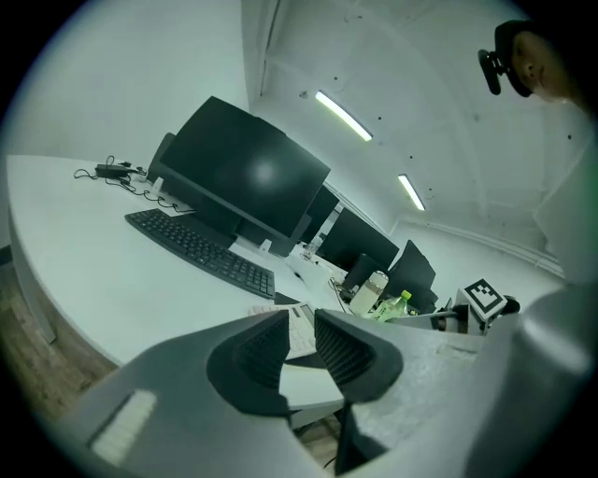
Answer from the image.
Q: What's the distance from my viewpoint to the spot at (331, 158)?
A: 287.7 cm.
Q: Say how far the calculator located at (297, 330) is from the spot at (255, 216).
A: 34.3 cm.
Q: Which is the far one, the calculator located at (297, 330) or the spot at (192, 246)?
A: The spot at (192, 246).
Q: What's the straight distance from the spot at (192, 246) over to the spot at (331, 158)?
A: 332.4 cm.
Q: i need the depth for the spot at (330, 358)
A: 8.3 cm.
